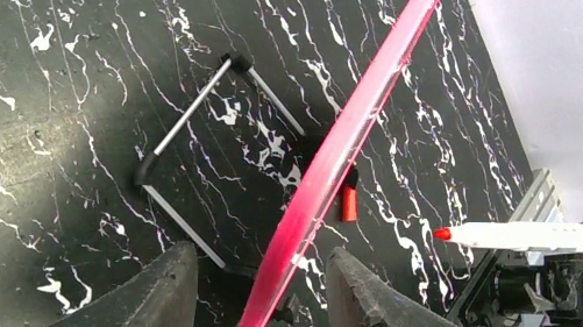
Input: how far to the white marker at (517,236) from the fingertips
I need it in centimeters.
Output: 9 centimeters
